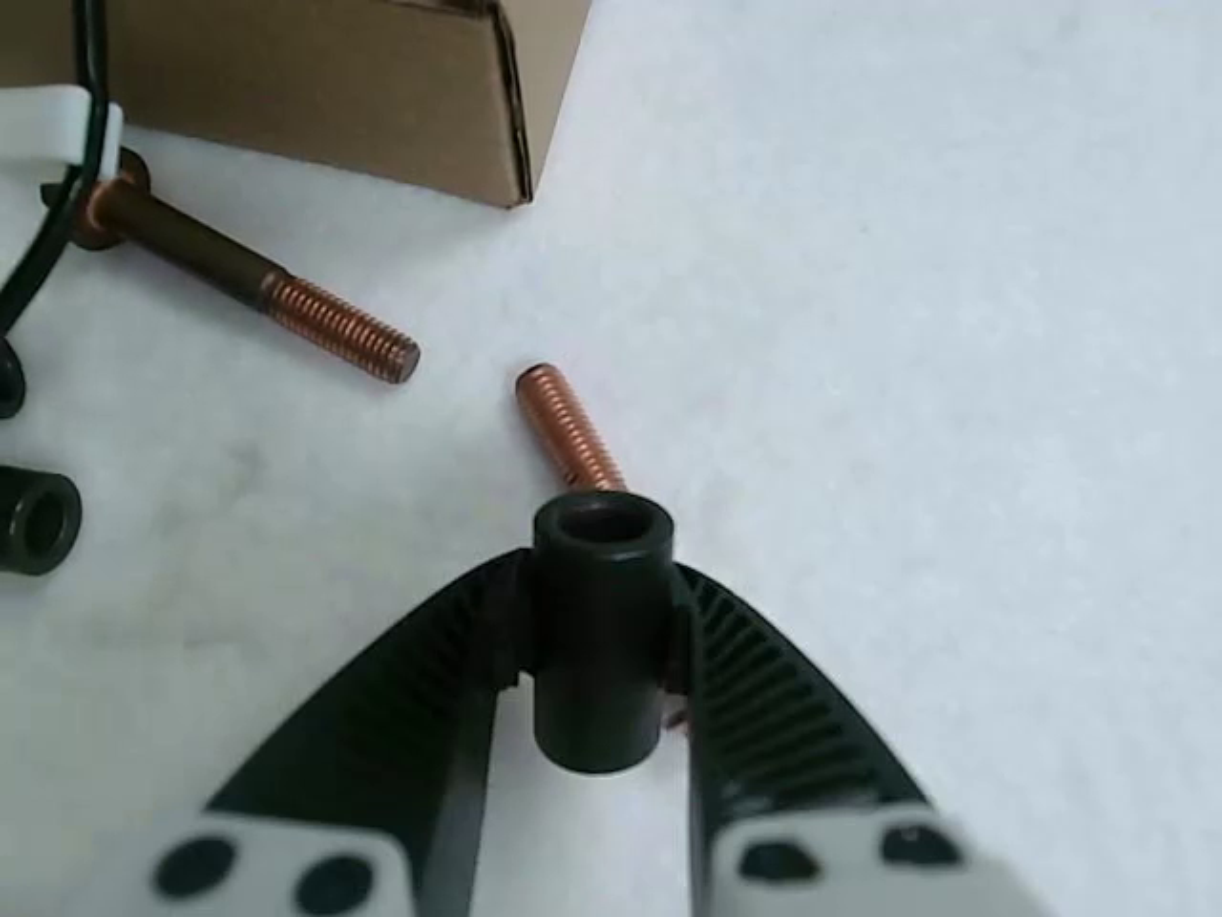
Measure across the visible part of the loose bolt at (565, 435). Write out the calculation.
Physical size ≈ 1.0 cm
Edge pixels: (543, 449), (591, 421)
Size in the image = √((591 − 543)² + (449 − 421)²) = 56 px
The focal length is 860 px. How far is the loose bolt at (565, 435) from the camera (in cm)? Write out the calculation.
Depth = focal length × physical size / size in the image = 860 × 1.0 / 56 = 15.4 cm
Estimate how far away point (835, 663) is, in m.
0.154
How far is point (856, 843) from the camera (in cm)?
7.6
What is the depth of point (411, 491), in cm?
15.9
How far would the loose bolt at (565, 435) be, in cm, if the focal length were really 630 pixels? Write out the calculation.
Depth = focal length × physical size / size in the image = 630 × 1.0 / 56 = 11.2 cm
